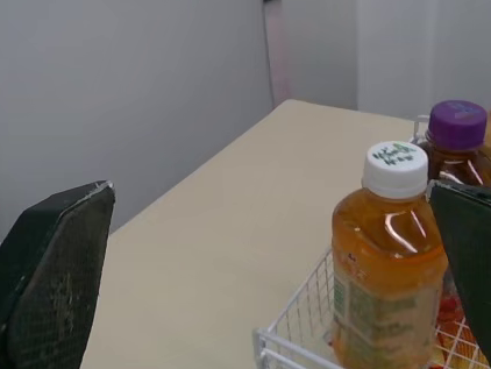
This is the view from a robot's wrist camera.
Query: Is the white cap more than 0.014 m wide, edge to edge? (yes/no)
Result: Yes
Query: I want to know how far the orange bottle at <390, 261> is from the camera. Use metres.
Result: 0.231 m
